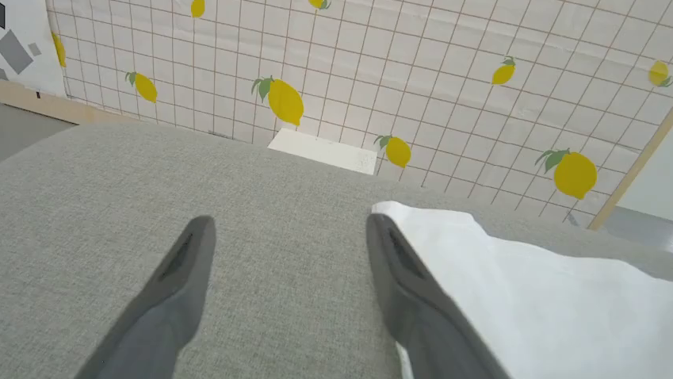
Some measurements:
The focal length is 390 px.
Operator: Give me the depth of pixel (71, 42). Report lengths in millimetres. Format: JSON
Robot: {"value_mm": 849}
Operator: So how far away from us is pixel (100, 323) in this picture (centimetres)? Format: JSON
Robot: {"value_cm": 17.3}
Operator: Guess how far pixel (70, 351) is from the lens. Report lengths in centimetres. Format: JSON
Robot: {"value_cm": 15.8}
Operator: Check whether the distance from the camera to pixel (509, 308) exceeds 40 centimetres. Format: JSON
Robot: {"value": false}
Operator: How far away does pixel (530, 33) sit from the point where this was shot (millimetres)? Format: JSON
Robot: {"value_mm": 719}
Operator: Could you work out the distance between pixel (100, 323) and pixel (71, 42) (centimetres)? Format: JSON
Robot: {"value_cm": 95.1}
